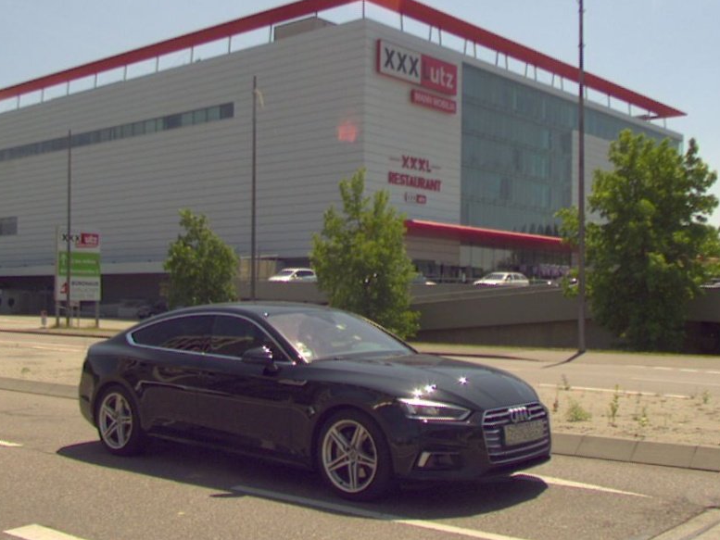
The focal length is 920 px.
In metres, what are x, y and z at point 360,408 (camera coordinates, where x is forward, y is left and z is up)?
(6.55, 0.01, -0.95)

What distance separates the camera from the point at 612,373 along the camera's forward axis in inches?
909

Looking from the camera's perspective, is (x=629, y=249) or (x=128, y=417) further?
(x=629, y=249)

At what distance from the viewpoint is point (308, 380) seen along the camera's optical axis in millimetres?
6691

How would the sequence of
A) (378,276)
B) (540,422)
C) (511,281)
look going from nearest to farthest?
(540,422) < (378,276) < (511,281)

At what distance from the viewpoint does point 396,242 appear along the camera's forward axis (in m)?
42.8

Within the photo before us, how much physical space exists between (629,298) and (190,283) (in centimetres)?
2462

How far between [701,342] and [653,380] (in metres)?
22.9

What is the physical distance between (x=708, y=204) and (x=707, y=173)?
1.09 metres

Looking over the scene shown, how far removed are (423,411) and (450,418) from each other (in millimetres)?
227

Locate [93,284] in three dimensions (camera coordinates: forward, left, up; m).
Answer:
(54.76, 16.06, -0.88)

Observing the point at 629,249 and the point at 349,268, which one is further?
the point at 349,268

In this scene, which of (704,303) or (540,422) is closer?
(540,422)

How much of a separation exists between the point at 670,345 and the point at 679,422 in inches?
1008

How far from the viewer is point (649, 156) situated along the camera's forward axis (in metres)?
33.7

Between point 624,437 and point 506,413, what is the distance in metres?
2.33

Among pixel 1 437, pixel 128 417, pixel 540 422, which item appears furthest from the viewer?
pixel 1 437

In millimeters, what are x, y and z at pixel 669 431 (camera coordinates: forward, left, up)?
(8814, -2886, -1465)

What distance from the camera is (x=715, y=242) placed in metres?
32.9

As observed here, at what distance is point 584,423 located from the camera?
30.7 feet

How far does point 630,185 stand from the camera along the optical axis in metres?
33.5

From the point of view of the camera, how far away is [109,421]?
27.8 feet

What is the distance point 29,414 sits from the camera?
38.5 ft
